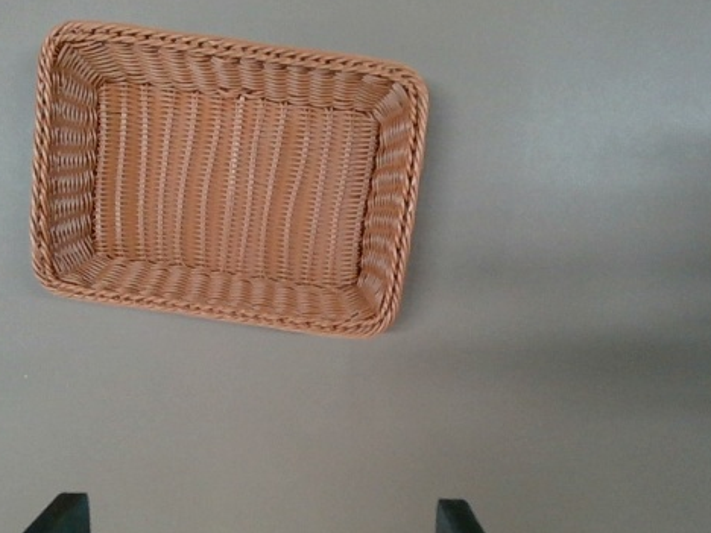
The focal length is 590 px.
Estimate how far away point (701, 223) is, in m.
0.581
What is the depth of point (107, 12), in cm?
56.3
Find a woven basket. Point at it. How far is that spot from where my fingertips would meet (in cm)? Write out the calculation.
Where the fingertips would meet: at (264, 531), depth ~ 16.4 cm
Woven basket: at (66, 166), depth ~ 55.2 cm
Ahead = object depth - fingertip depth = 55.2 - 16.4 = 38.8 cm
Right of the fingertips ~ -21.1 cm
Down from the fingertips ~ -19.6 cm
Straight-line distance = sqrt(ahead**2 + right**2 + down**2) = sqrt(38.8**2 + (-21.1)**2 + (-19.6)**2) = 48.3 cm
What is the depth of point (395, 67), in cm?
50.5
